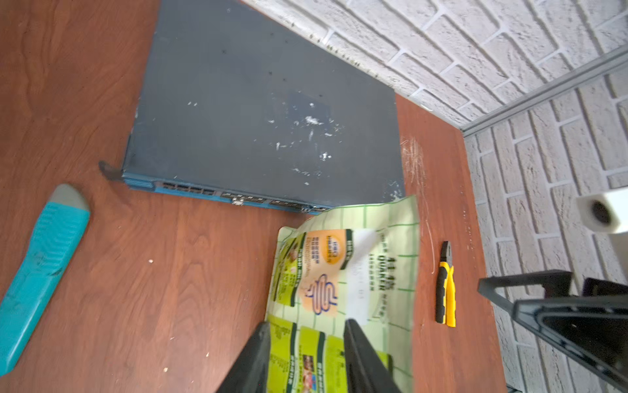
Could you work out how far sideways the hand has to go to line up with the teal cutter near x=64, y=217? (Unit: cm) Left 24.2 cm.
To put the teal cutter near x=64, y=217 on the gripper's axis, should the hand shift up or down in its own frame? Down.
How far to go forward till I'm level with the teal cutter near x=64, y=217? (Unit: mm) Around 125 mm.
